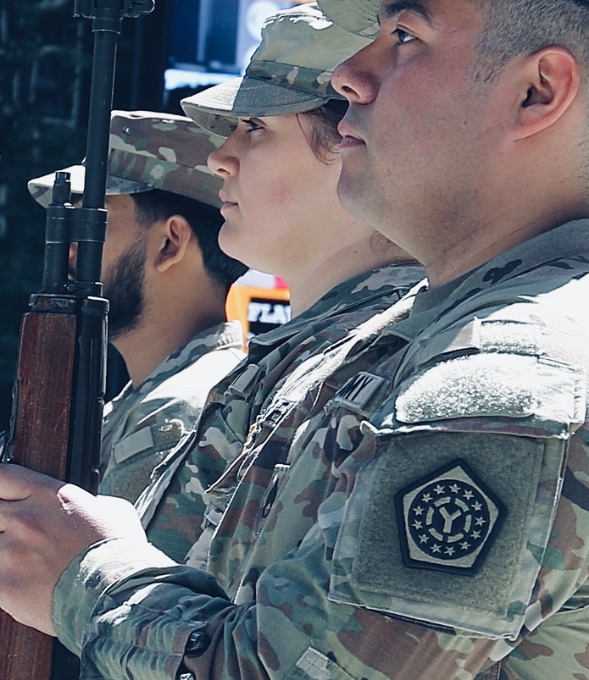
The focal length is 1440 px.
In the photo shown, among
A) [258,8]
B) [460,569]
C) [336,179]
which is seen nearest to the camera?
[460,569]

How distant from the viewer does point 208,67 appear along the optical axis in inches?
263

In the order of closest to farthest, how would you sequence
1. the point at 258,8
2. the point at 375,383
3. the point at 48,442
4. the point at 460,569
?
the point at 460,569 → the point at 375,383 → the point at 48,442 → the point at 258,8

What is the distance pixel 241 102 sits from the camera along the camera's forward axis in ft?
8.35

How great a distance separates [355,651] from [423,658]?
0.19 ft

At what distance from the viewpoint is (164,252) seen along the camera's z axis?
352 cm

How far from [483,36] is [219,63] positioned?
17.2 feet

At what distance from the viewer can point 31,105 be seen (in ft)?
26.3

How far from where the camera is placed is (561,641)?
4.34 feet

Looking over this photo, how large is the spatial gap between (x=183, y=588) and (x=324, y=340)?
713mm

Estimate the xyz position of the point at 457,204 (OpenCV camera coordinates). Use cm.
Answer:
(18, -15, 159)

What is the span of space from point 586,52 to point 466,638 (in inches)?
26.8

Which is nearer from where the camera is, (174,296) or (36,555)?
(36,555)

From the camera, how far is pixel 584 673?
133 cm

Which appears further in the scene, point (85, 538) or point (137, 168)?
point (137, 168)

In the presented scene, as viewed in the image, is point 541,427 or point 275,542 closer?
point 541,427

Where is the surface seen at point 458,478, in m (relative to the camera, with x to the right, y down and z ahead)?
(0.14, 0.12, 1.22)

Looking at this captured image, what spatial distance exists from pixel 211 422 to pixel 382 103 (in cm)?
77

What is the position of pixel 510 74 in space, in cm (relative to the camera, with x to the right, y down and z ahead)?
(23, -28, 155)

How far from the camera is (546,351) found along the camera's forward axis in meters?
1.29

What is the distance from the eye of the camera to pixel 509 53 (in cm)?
155

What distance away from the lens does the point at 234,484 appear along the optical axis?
1.81 metres

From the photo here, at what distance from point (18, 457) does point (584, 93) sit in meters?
0.83
